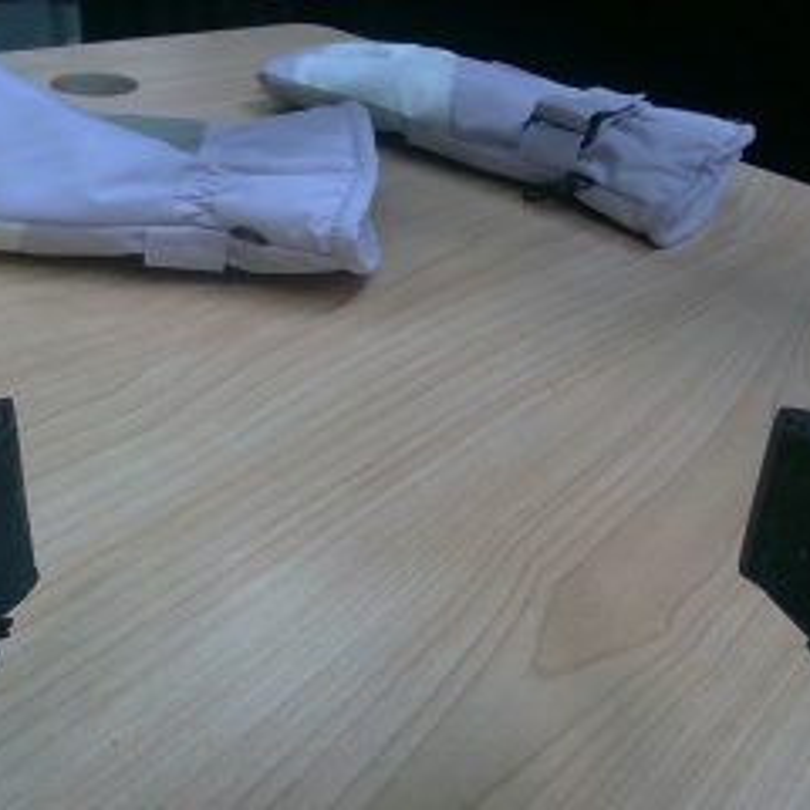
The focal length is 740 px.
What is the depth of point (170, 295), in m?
0.25
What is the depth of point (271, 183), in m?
0.24
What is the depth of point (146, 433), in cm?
19.2
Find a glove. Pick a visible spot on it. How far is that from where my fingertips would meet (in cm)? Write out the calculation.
Where the fingertips would meet: at (380, 454), depth ≈ 11.4 cm
Glove: at (619, 153), depth ≈ 31.3 cm
Forward = object depth - fingertip depth = 31.3 - 11.4 = 19.9 cm
Right of the fingertips ≈ 12.0 cm
Down from the fingertips ≈ -11.6 cm
Straight-line distance = sqrt(forward^2 + right^2 + down^2) = sqrt(19.9^2 + 12.0^2 + (-11.6)^2) = 26.0 cm
